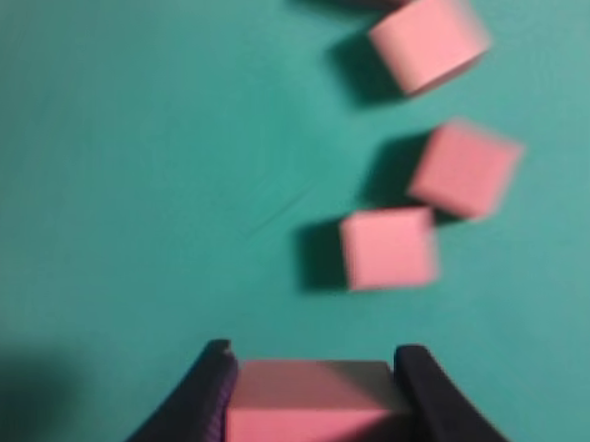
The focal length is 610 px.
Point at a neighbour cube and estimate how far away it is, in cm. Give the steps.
Location: (389, 251)
Edge pixels: (344, 252), (432, 244)
Size in pixels = sqrt((432 - 344)**2 + (252 - 244)**2) = 88 px
Real size ~ 3.4 cm
Distance from the camera = focal length * real size / size in pixels = 610 * 3.4 / 88 = 23.6 cm
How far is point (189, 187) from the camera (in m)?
0.28
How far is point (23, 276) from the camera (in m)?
0.29
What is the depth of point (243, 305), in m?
0.27
